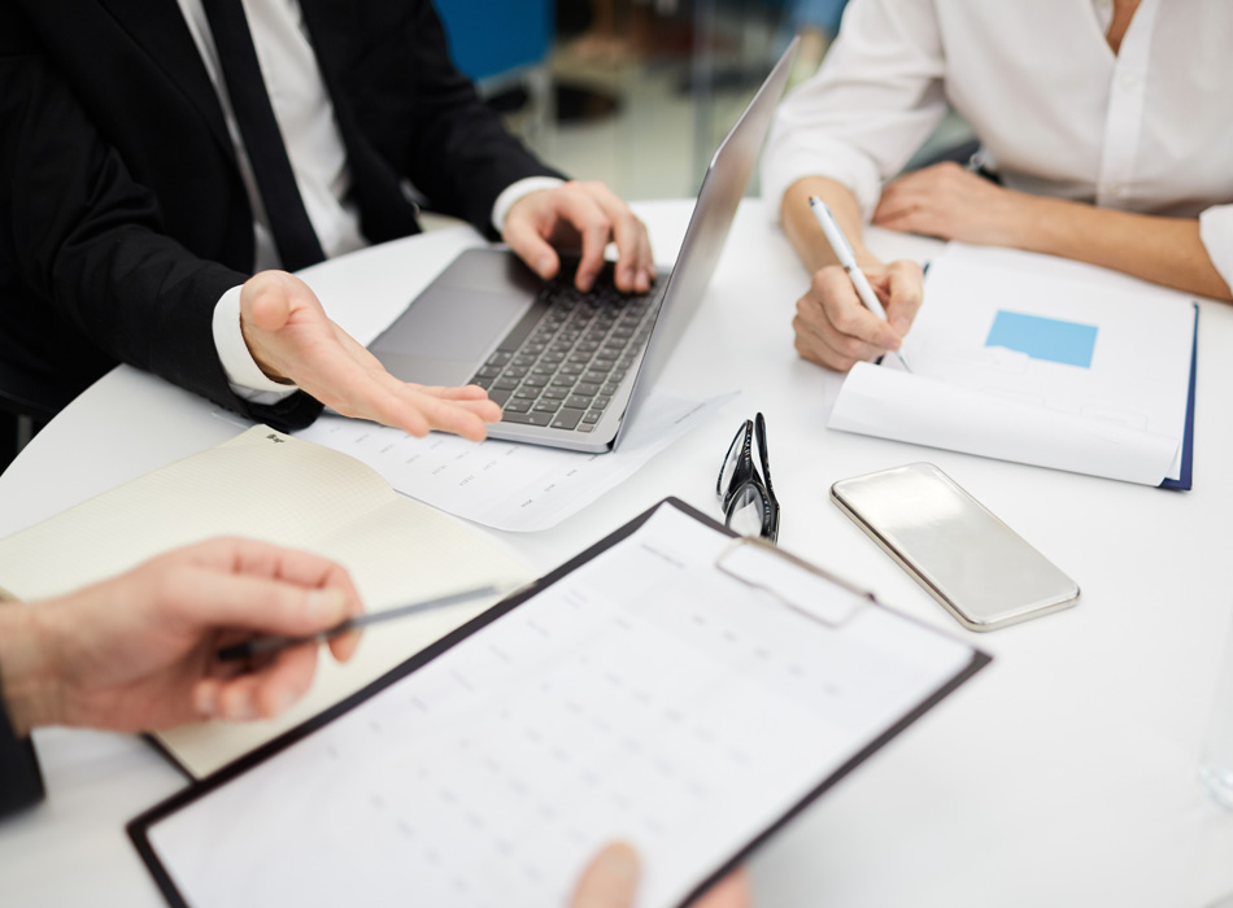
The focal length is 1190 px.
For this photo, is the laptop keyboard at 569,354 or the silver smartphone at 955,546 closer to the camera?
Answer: the silver smartphone
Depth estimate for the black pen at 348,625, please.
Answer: approx. 49.0 cm
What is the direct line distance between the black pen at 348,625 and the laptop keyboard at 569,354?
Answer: approx. 31.6 cm
